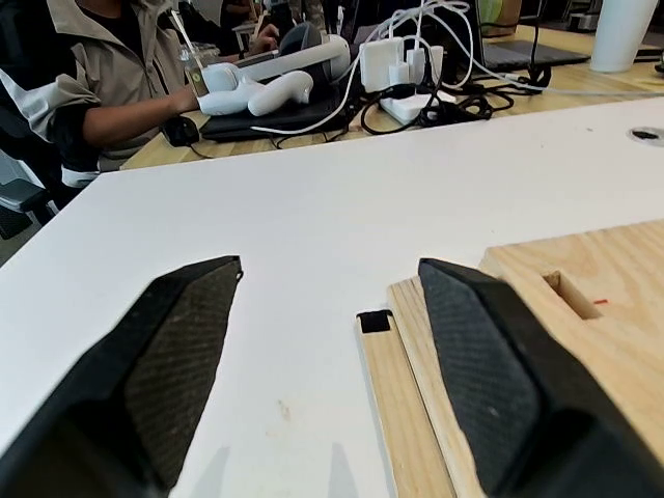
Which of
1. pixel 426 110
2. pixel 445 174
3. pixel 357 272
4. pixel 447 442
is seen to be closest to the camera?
pixel 447 442

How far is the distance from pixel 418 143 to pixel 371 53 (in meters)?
0.24

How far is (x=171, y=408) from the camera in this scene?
0.204 feet

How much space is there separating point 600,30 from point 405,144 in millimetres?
533

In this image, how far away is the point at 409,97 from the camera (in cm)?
54.2

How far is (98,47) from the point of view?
0.77 metres

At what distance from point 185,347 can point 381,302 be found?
17.2 centimetres

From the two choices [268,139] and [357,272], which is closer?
[357,272]

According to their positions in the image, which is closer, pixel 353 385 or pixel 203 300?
pixel 203 300

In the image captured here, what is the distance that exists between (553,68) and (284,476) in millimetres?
889

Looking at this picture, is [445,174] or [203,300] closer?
[203,300]

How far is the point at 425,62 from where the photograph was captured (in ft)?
1.74

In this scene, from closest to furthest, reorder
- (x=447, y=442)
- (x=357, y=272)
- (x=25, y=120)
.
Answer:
(x=447, y=442) < (x=357, y=272) < (x=25, y=120)

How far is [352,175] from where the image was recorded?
0.39 meters

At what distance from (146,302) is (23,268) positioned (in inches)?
14.83

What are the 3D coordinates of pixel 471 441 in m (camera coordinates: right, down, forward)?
(0.030, 0.039, 0.068)

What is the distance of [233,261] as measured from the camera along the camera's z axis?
9.6cm

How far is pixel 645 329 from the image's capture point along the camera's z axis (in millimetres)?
157

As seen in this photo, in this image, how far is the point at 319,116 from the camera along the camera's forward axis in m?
0.54

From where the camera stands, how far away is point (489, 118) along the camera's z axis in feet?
1.56

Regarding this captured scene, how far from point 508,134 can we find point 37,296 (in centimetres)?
55.8

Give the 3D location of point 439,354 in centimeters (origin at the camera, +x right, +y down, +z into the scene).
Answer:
(3.0, 2.6, 8.7)

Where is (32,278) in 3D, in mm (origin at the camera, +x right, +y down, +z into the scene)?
(-289, 19, 303)
